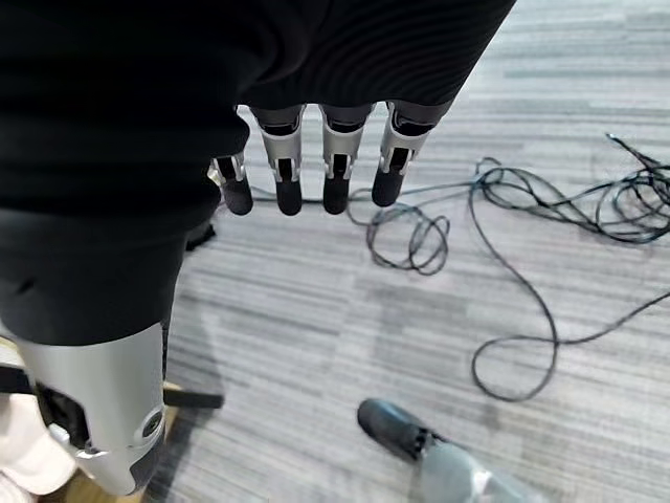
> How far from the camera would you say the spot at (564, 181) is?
About 0.672m.
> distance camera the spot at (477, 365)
About 0.574m.
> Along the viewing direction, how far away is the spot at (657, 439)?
About 0.473m.
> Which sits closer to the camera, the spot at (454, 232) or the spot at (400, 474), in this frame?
The spot at (400, 474).
